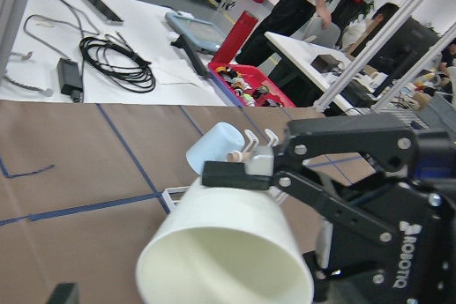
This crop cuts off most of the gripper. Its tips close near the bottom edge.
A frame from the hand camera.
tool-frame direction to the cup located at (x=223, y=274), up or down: down
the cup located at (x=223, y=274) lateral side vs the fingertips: right
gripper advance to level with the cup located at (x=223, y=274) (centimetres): 7.5
